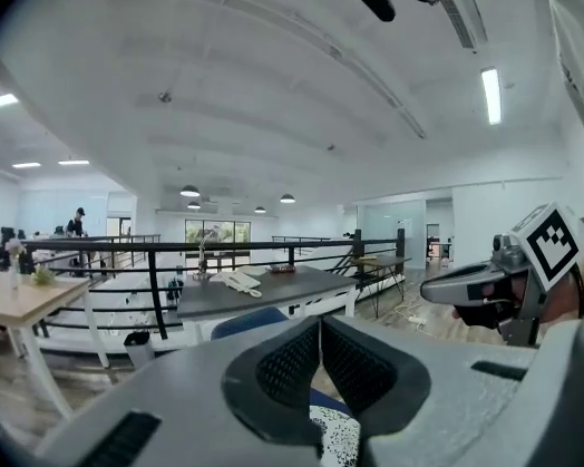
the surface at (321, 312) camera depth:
213.0 cm
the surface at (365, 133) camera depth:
366.1 cm
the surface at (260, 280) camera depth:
130.4 cm
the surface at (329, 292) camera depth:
112.2 cm
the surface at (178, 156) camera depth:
480.8 cm
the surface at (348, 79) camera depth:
215.9 cm
